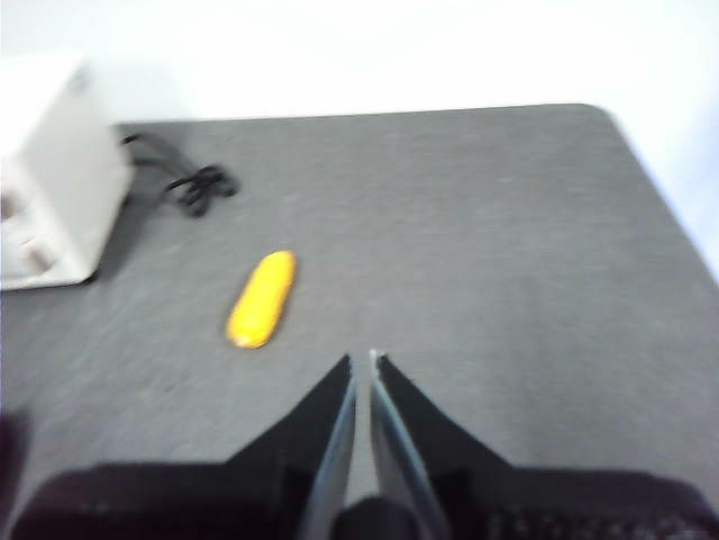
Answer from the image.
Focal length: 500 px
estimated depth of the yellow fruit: 54 cm
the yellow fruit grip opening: 5 cm
